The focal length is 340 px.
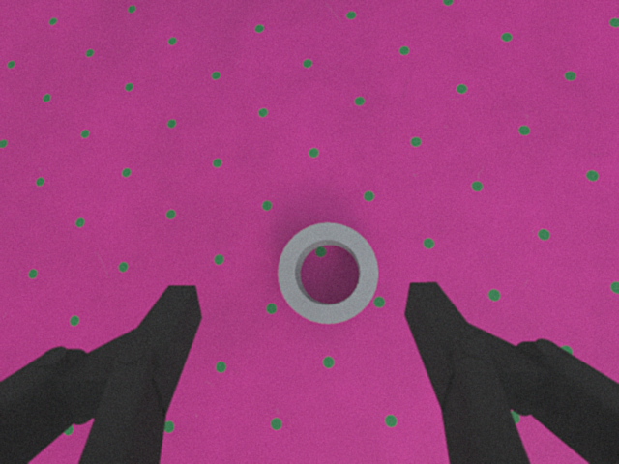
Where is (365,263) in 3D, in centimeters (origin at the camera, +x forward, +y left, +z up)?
(16.6, -2.7, -1.5)

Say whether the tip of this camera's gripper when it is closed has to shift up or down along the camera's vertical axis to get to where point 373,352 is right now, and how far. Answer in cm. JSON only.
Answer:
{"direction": "down", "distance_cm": 4.3}

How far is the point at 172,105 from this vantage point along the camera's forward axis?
214 millimetres

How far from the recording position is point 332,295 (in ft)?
0.602

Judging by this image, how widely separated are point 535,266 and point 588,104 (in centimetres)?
9.4

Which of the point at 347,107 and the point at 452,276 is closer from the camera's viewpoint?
the point at 452,276

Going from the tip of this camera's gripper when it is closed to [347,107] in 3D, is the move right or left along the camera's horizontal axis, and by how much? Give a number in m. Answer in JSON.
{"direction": "right", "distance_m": 0.024}

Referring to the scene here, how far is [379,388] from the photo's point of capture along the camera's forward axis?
0.173 meters

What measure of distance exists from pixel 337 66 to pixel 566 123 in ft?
0.430

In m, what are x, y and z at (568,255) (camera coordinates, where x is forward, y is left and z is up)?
(0.174, -0.132, -0.012)

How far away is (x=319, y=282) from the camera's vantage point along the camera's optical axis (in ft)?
0.608

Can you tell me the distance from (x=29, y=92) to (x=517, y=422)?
13.69 inches

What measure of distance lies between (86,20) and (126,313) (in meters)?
0.201

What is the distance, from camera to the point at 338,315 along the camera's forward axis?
16.3 centimetres

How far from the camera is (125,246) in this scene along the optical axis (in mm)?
202

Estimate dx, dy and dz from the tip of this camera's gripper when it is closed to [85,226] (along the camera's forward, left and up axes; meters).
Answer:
(0.112, 0.134, 0.023)

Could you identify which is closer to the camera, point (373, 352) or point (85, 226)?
point (373, 352)

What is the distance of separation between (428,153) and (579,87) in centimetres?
8.9

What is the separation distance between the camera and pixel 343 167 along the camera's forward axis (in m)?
0.195

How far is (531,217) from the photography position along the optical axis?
0.179 meters

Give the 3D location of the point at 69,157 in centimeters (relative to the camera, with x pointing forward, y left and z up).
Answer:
(21.7, 15.2, 4.8)

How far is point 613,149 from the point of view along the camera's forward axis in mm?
180

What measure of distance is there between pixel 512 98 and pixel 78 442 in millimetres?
304

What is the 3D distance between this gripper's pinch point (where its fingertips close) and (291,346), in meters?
0.096

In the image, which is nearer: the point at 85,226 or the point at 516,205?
the point at 516,205
